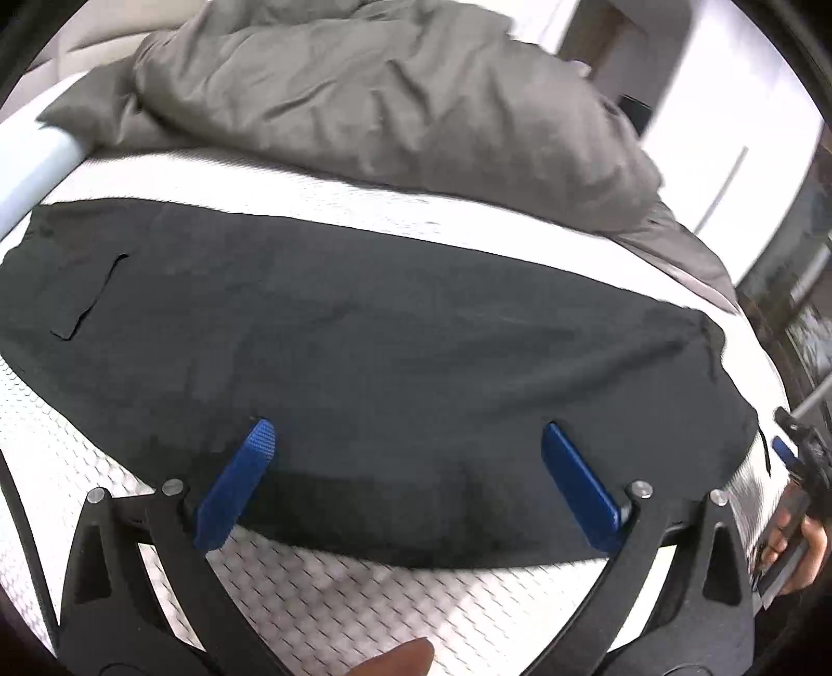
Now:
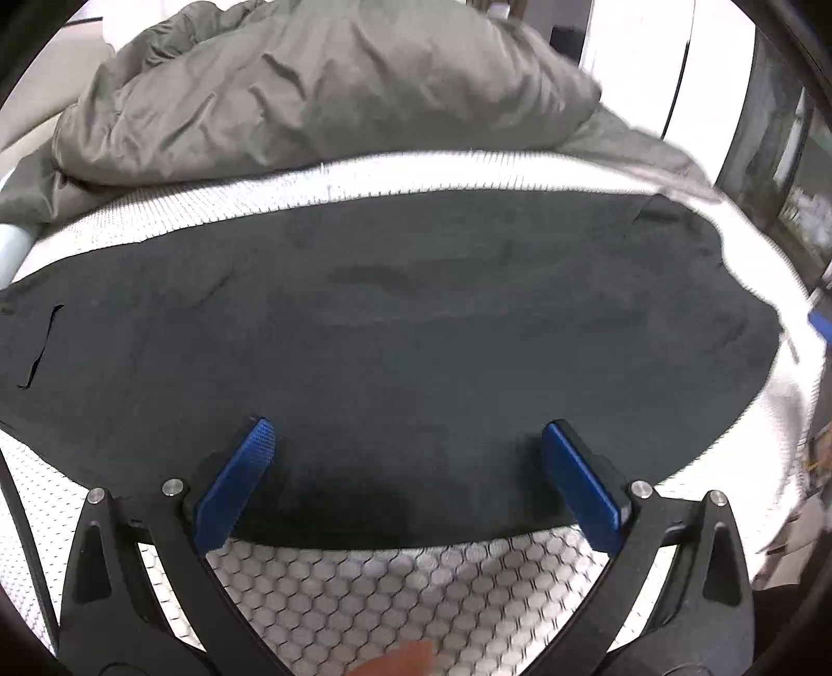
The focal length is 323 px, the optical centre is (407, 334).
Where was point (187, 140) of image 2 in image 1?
[295, 118]
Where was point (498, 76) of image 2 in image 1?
[596, 163]
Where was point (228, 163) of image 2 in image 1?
[332, 159]
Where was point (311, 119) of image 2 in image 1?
[428, 147]
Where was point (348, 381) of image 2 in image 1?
[488, 438]
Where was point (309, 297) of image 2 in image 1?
[446, 347]
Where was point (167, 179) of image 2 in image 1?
[260, 151]
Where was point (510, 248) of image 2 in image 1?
[591, 340]
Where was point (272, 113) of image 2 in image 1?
[392, 126]
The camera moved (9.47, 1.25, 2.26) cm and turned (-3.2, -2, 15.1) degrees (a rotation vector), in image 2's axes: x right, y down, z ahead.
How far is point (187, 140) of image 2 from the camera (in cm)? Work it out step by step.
In image 1: (295, 118)
Lens distortion: too large to triangulate
Depth ≈ 30.5 cm
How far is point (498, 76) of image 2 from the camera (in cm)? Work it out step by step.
In image 1: (596, 163)
Lens distortion: too large to triangulate
Depth ≈ 33.2 cm
